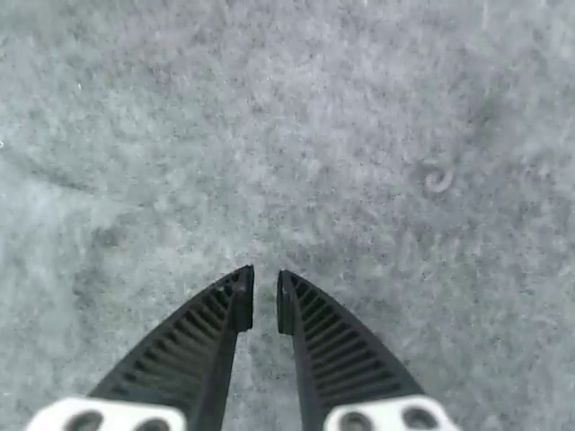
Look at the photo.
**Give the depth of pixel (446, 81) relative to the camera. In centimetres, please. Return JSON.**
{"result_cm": 16.8}

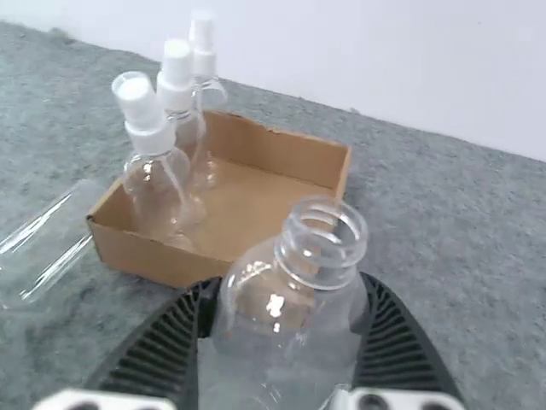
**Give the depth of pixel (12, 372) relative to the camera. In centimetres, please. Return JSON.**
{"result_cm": 26.4}

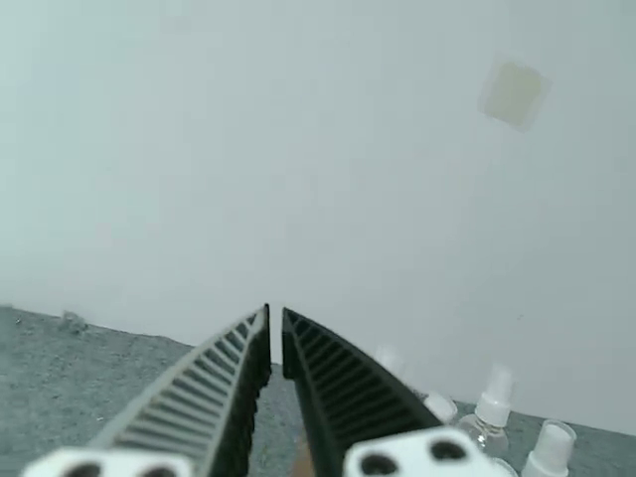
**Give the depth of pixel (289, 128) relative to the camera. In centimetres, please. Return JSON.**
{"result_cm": 50.1}

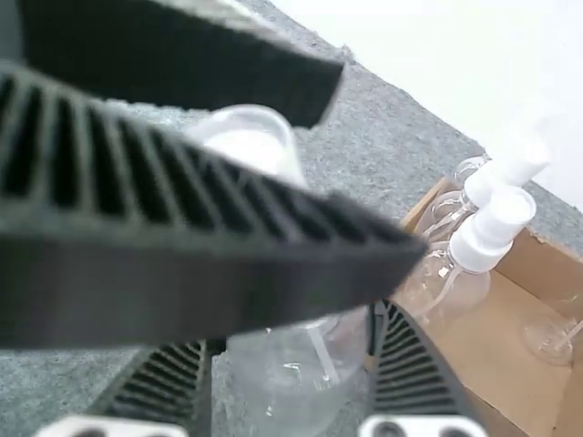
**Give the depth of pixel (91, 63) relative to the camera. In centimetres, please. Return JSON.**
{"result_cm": 7.8}

